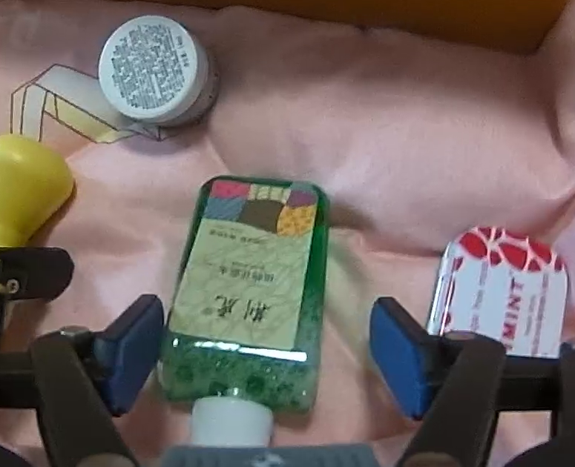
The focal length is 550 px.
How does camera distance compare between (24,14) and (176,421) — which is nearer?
(176,421)

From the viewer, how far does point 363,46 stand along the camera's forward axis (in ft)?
0.706

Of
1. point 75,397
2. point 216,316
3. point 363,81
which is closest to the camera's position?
point 75,397

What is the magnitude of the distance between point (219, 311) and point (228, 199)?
0.047m

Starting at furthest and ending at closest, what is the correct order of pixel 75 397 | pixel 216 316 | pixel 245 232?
pixel 245 232
pixel 216 316
pixel 75 397

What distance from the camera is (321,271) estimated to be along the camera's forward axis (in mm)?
157

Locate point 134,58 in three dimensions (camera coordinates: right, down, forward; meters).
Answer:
(-0.057, -0.064, 0.193)

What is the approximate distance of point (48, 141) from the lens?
22.0 centimetres

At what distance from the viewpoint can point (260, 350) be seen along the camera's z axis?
143mm

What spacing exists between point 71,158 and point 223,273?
4.20 inches

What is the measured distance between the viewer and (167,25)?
0.191 meters

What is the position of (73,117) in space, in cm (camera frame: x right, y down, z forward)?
(-9.1, -4.8, 22.2)

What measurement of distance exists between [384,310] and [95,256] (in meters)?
0.120

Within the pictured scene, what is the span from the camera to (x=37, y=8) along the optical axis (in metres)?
0.229

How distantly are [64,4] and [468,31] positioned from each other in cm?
18.2

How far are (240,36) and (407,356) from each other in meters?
0.160

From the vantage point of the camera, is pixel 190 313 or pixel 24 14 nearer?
pixel 190 313

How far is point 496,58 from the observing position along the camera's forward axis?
0.212m

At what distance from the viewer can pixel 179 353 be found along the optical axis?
0.479ft

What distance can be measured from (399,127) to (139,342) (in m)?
0.124

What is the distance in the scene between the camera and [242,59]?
0.218 metres

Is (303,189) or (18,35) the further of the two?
(18,35)

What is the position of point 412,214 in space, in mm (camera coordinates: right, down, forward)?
(44, -6, 191)
